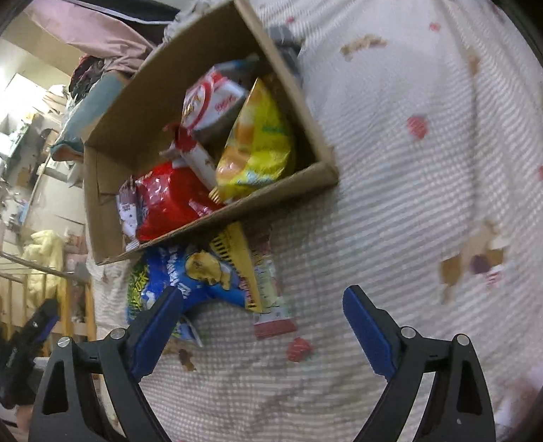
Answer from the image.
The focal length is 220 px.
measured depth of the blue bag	15.8 cm.
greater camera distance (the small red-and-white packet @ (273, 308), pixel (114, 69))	Pixel (114, 69).
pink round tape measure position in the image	No pink round tape measure in view.
